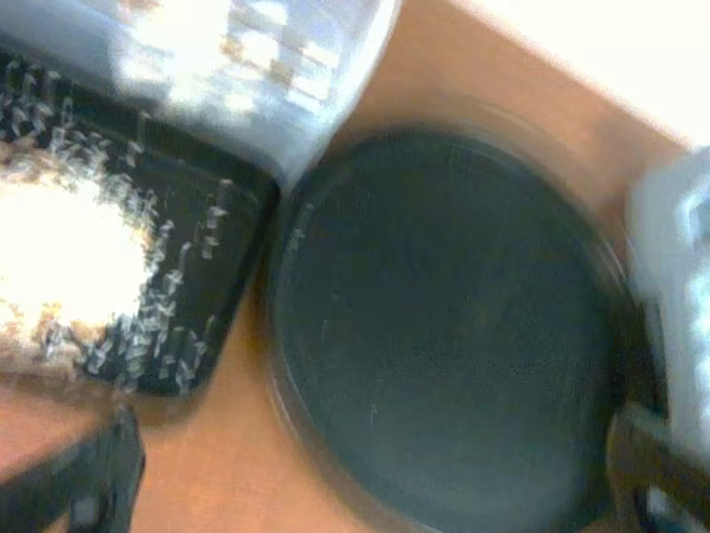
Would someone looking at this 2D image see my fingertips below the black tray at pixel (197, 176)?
Yes

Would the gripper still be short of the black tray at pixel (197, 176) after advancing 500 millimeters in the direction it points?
No

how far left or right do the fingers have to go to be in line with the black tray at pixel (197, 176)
Left: 0.125 meters

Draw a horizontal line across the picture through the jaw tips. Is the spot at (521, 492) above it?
No

